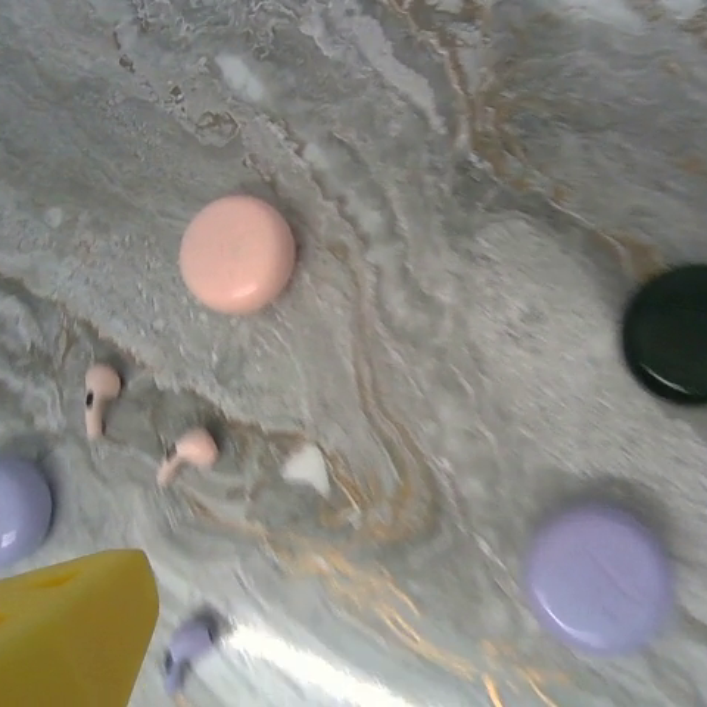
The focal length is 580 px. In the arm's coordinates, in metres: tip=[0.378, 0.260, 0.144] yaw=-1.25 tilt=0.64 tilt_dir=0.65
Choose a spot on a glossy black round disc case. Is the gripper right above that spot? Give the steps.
Glossy black round disc case: pixel (695, 333)
Going straight down, the gripper lands at: (511, 499)
Gap right in the image ≈ 0.065 m
Gap up in the image ≈ 0.055 m
Image right, in the arm's axes = (cos(yaw), sin(yaw)) = (cos(-1.25), sin(-1.25)) = (0.315, -0.949)
Image up, in the arm's axes = (-sin(yaw), cos(yaw)) = (0.949, 0.315)
Move = gap right × image right + gap up × image up = 0.065 × (0.315, -0.949) + 0.055 × (0.949, 0.315) = (0.073, -0.044) m
New position = tip + move = (0.378, 0.260) + (0.073, -0.044) = (0.451, 0.216) m
Length of the move = √(0.073² + (-0.044)²) = 0.085 m
Lined up (within 0.02 m)? 0.085 ≥ 0.02, so no
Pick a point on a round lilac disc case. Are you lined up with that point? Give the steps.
Round lilac disc case: pixel (597, 576)
Going straight down, the gripper lands at: (511, 499)
Gap right in the image ≈ 0.029 m
Gap up in the image ≈ -0.024 m
Image right, in the arm's axes = (cos(yaw), sin(yaw)) = (cos(-1.25), sin(-1.25)) = (0.315, -0.949)
Image up, in the arm's axes = (-sin(yaw), cos(yaw)) = (0.949, 0.315)
Move = gap right × image right + gap up × image up = 0.029 × (0.315, -0.949) + (-0.024) × (0.949, 0.315) = (-0.014, -0.035) m
New position = tip + move = (0.378, 0.260) + (-0.014, -0.035) = (0.364, 0.225) m
Length of the move = √((-0.014)² + (-0.035)²) = 0.038 m
Lined up (within 0.02 m)? 0.038 ≥ 0.02, so no
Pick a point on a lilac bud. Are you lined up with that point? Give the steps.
Lilac bud: pixel (192, 641)
Going straight down, the gripper lands at: (511, 499)
Gap right in the image ≈ -0.132 m
Gap up in the image ≈ -0.058 m
Image right, in the arm's axes = (cos(yaw), sin(yaw)) = (cos(-1.25), sin(-1.25)) = (0.315, -0.949)
Image up, in the arm's axes = (-sin(yaw), cos(yaw)) = (0.949, 0.315)
Move = gap right × image right + gap up × image up = -0.132 × (0.315, -0.949) + (-0.058) × (0.949, 0.315) = (-0.097, 0.107) m
New position = tip + move = (0.378, 0.260) + (-0.097, 0.107) = (0.281, 0.367) m
Length of the move = √((-0.097)² + 0.107²) = 0.144 m
Lined up (within 0.02 m)? 0.144 ≥ 0.02, so no
